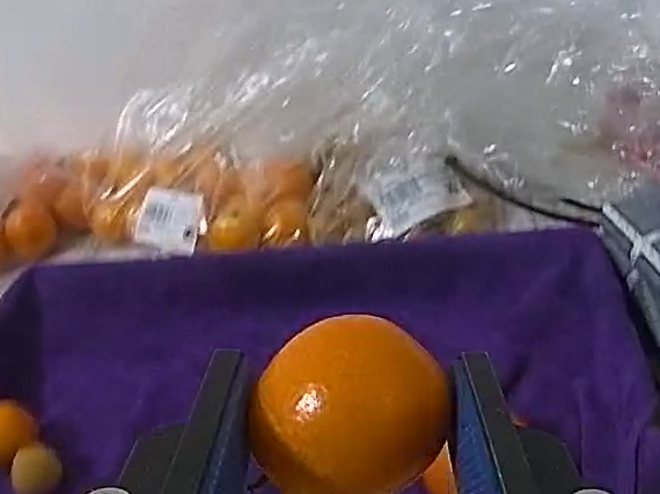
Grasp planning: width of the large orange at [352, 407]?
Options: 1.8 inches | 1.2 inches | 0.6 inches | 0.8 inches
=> 1.2 inches
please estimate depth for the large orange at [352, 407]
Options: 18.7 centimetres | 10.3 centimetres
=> 10.3 centimetres
